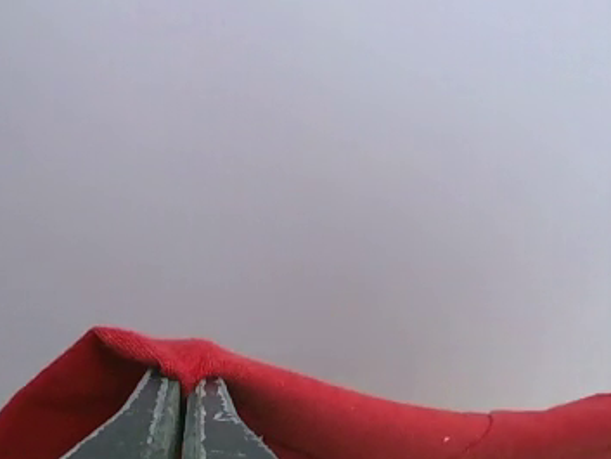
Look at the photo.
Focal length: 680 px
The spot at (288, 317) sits 55.9 cm from the camera.
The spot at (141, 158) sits 44.5 cm from the camera.
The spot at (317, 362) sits 59.7 cm from the camera.
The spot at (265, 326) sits 55.3 cm from the camera.
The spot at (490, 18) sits 52.0 cm from the camera.
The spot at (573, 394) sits 79.2 cm from the camera.
